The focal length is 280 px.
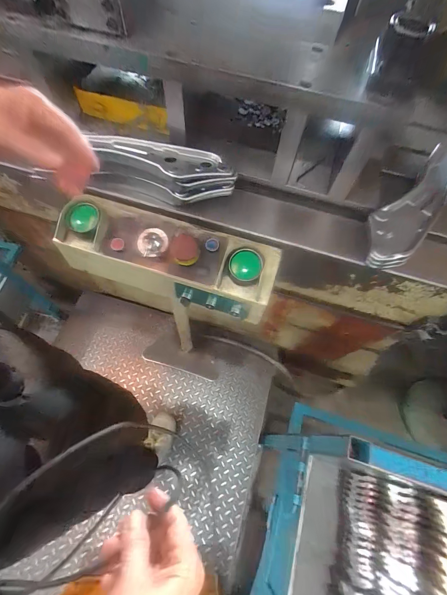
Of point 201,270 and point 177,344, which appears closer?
point 201,270

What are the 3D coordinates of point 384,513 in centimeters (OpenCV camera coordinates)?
(35.2, 47.2, 61.0)

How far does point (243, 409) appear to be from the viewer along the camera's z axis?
118.3 cm

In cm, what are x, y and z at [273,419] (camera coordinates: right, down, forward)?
(25.7, 62.9, 144.2)

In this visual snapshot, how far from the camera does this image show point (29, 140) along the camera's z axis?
0.890 ft

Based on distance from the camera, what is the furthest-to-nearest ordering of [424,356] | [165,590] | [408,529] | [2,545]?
1. [424,356]
2. [408,529]
3. [2,545]
4. [165,590]

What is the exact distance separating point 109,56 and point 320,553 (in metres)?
1.245

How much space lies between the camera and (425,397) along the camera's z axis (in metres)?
1.635

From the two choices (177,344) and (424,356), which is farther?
(424,356)

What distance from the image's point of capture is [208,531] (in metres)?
0.998

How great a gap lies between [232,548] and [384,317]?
0.952 metres

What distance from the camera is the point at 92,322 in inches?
52.71

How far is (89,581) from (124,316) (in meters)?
0.921

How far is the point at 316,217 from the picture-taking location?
664mm

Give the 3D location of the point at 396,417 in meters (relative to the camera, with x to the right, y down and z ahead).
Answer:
(1.078, 0.748, 1.737)

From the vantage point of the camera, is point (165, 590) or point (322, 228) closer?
point (165, 590)

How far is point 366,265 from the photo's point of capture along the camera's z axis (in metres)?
0.600

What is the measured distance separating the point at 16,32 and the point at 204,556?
5.007 ft

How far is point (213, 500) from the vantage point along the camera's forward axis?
1041 mm

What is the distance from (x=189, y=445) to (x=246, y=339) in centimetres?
49.5

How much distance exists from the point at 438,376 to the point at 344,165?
1597 millimetres

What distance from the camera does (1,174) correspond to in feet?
2.334

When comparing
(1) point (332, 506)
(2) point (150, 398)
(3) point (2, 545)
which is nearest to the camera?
(3) point (2, 545)
